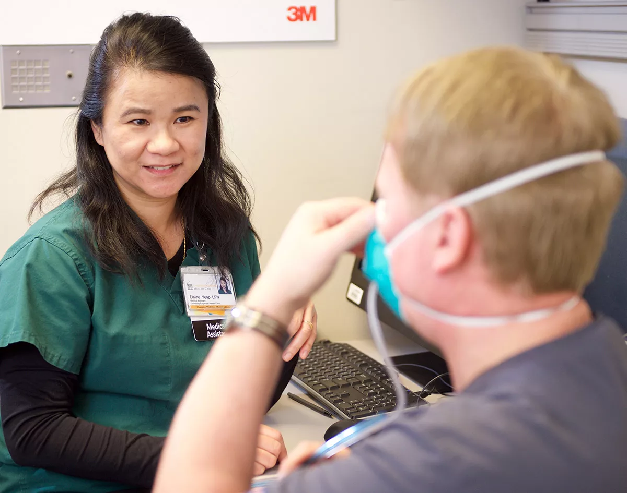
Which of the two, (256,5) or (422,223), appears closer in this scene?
(422,223)

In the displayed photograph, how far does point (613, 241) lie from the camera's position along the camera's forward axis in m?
1.48

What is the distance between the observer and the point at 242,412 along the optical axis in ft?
2.45

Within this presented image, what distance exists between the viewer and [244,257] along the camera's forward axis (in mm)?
1666

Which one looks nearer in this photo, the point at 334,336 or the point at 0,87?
the point at 0,87

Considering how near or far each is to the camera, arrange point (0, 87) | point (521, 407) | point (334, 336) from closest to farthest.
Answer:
point (521, 407)
point (0, 87)
point (334, 336)

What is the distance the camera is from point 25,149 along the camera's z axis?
1.94m

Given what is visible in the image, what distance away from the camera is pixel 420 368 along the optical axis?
6.28ft

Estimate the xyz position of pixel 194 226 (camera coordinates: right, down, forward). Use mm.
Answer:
(-271, -46, 1603)

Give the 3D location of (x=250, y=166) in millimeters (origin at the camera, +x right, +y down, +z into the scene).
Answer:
(-186, -236, 2070)

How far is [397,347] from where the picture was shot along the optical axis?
210cm

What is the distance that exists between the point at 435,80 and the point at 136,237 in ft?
3.08

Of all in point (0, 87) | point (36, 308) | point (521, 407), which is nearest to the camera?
point (521, 407)

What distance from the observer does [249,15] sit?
1.96 m

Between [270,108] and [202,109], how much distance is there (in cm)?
56

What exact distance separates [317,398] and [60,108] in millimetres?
1057

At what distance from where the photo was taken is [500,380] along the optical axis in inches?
25.0

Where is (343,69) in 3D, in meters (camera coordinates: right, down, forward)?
(0.09, -0.52, 2.06)

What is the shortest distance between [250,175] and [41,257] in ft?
2.80

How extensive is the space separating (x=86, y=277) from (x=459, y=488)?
97 cm

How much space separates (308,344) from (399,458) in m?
0.97

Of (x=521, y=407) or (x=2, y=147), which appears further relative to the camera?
(x=2, y=147)

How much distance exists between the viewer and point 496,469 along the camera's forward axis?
584 millimetres
